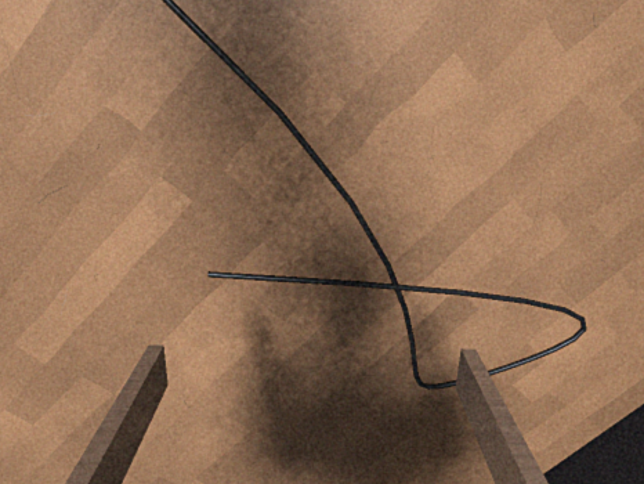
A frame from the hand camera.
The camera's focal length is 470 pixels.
In this picture, how far from the camera is the point at (71, 162)? Round it. Answer: Around 22 cm.
Which one is closer to the lens, the point at (518, 80) or the point at (344, 291), in this image? Answer: The point at (518, 80).
Depth to the point at (473, 257), please. Round it. Answer: Around 24 cm.
How far is the point at (223, 51) from where the picture was taken? Round it. Answer: Around 20 cm.
What depth does the camera see the point at (629, 209) at? Round it. Answer: Around 24 cm.
How far does the point at (534, 154) lie from the point of view of this shot? Round it. Answer: Around 22 cm.
